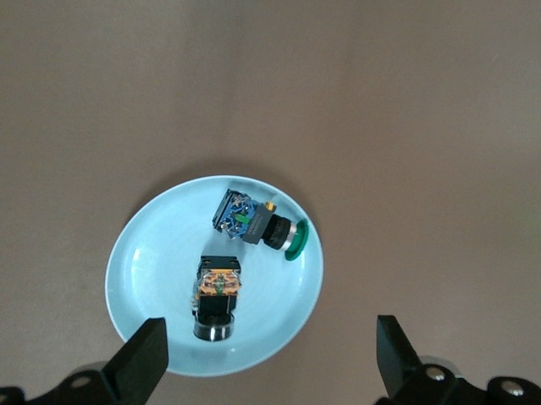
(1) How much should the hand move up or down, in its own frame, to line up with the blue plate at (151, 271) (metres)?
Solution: Down 0.021 metres
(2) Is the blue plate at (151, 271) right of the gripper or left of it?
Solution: Left
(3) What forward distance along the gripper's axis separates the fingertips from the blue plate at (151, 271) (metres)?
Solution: ~0.139 metres
